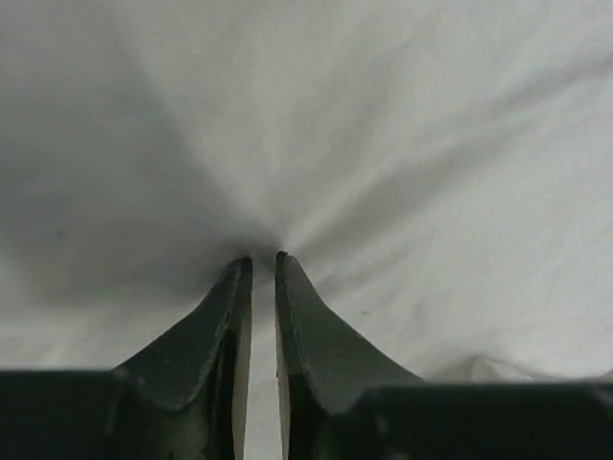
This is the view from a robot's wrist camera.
[INFO] TCP lateral offset to the white cloth at (92, 71): 30 mm left.
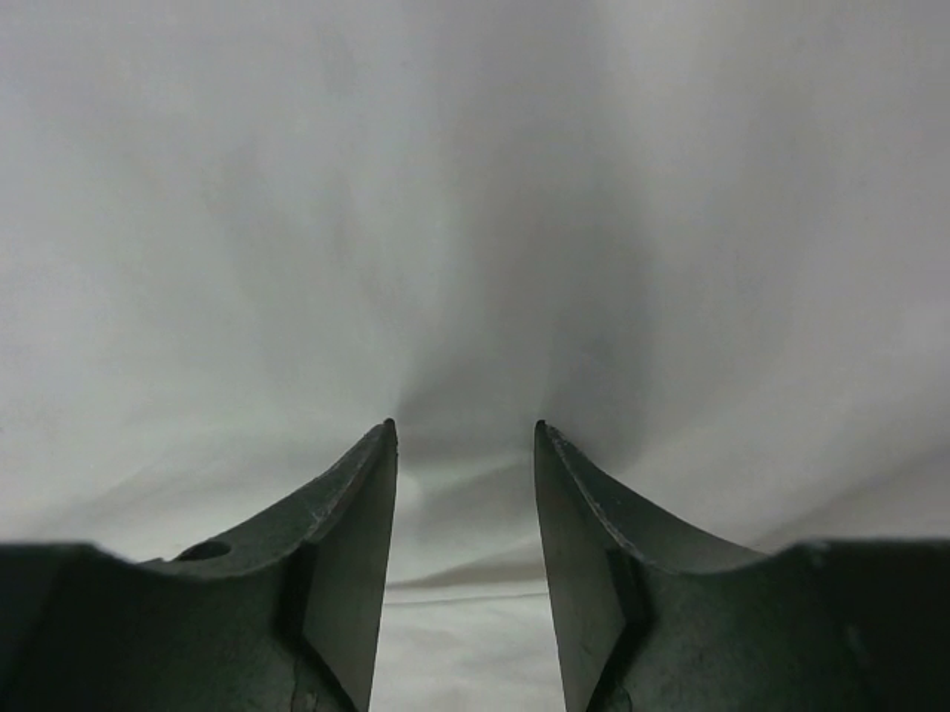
[INFO] TCP lateral offset to the white cloth at (647, 226): 43 mm right.
